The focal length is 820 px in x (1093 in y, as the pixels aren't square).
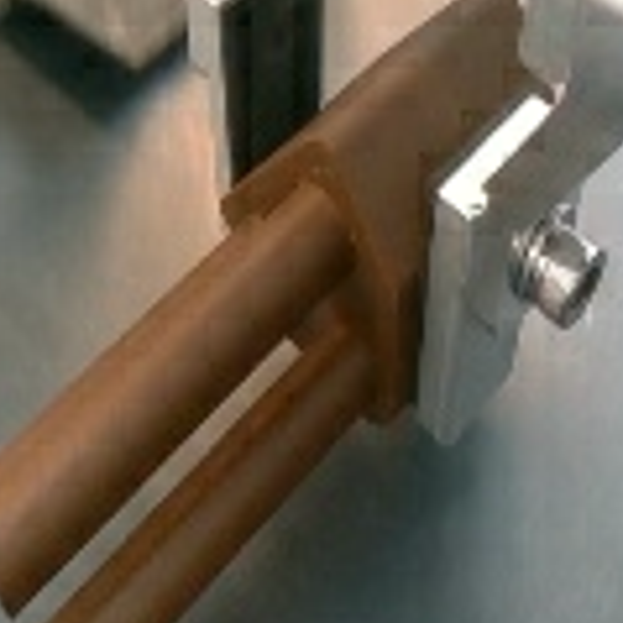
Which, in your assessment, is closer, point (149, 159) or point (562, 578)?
point (562, 578)

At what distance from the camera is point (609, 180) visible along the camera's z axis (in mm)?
192

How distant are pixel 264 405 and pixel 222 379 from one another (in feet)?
0.047

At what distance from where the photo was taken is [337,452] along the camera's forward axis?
0.158m

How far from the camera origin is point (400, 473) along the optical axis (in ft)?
0.510

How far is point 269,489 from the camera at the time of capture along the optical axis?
0.119 m

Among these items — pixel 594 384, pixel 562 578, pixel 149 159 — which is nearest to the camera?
pixel 562 578

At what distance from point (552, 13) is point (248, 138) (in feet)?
0.191

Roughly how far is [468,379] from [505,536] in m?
0.035

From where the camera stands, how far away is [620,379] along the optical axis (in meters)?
0.164

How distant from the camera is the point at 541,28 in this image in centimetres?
10.6

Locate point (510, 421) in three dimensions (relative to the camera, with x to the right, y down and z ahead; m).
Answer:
(0.039, 0.016, 0.160)

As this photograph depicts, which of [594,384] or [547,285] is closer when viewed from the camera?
[547,285]

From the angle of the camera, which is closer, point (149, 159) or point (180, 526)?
point (180, 526)

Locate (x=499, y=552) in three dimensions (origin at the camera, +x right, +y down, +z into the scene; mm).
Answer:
(34, 33, 146)

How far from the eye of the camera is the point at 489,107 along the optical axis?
12.5 cm

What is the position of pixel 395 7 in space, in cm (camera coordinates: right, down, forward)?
(2.3, -6.1, 23.0)

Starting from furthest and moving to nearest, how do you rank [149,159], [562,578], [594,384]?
[149,159] → [594,384] → [562,578]

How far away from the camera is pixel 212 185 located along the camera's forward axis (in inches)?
7.84

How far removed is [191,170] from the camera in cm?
20.2

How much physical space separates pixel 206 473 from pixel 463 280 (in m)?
0.042

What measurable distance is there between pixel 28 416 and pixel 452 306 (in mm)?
97

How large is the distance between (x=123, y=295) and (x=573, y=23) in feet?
0.366
